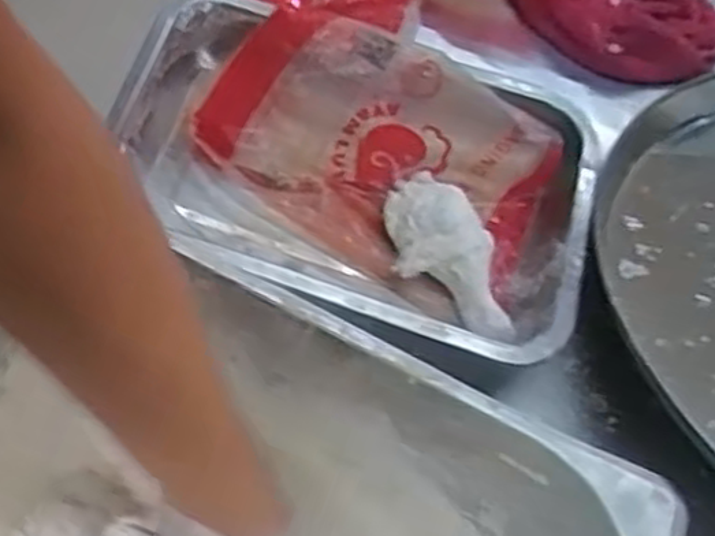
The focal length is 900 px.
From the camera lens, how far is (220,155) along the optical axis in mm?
609

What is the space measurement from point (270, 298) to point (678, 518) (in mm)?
191

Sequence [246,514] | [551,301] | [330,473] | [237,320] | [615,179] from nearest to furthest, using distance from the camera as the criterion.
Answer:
[246,514], [237,320], [330,473], [551,301], [615,179]

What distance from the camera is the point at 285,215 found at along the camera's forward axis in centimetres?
60.6

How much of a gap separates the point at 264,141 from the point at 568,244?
0.205 metres

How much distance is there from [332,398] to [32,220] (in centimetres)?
19.7

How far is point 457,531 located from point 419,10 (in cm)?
41.0

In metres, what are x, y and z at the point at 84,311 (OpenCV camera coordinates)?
(-0.105, 0.016, 0.332)

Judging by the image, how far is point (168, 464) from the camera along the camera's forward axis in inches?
14.68

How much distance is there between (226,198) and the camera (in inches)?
23.94

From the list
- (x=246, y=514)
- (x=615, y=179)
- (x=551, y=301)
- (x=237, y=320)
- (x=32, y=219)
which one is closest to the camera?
(x=32, y=219)

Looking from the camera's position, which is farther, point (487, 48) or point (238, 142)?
point (487, 48)

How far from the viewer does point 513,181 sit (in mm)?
641

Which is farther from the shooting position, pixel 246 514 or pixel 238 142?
pixel 238 142

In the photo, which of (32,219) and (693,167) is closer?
(32,219)

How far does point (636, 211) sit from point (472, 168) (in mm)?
112

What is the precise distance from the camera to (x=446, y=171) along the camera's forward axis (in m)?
0.638

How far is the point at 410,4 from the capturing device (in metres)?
0.707

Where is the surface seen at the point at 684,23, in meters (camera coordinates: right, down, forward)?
(0.236, -0.184, 0.718)

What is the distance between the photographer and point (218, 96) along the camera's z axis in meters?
0.601

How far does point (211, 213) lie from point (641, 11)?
0.362m

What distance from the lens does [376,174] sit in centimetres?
63.3

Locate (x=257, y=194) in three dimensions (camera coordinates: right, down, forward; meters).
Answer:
(-0.070, -0.051, 0.610)
